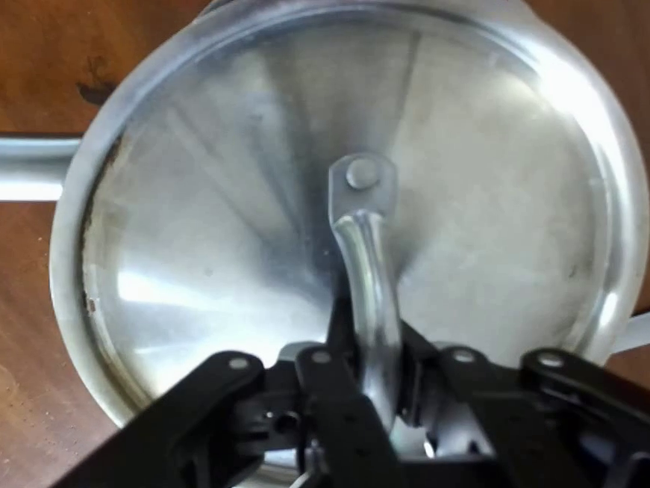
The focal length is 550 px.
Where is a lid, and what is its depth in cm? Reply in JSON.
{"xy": [292, 84], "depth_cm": 15.0}
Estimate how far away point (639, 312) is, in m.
0.316
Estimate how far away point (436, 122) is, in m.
0.155
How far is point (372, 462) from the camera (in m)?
0.085
